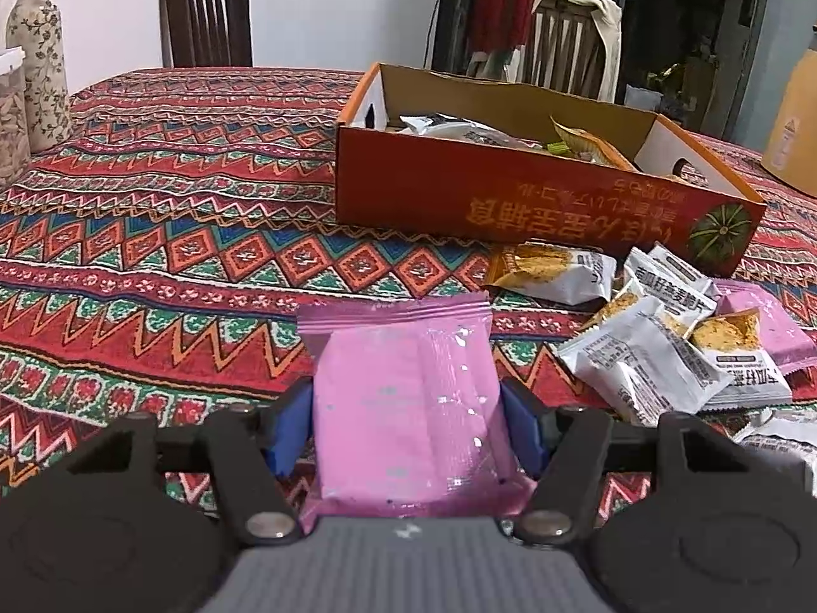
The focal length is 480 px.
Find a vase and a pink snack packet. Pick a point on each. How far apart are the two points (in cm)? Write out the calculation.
Vase: at (40, 64), depth ~ 34.3 cm
Pink snack packet: at (408, 399), depth ~ 13.6 cm
Offset across the image ~ 45.7 cm
Depth offset = 34.3 - 13.6 = 20.7 cm
Total distance = sqrt(offset across the image**2 + depth offset**2) = sqrt(45.7**2 + 20.7**2) = 50.2 cm
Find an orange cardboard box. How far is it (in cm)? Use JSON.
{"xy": [519, 197], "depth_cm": 29.7}
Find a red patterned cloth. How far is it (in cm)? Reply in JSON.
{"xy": [164, 241], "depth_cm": 27.6}
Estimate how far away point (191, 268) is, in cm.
26.1
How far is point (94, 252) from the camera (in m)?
0.26
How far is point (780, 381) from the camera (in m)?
0.19
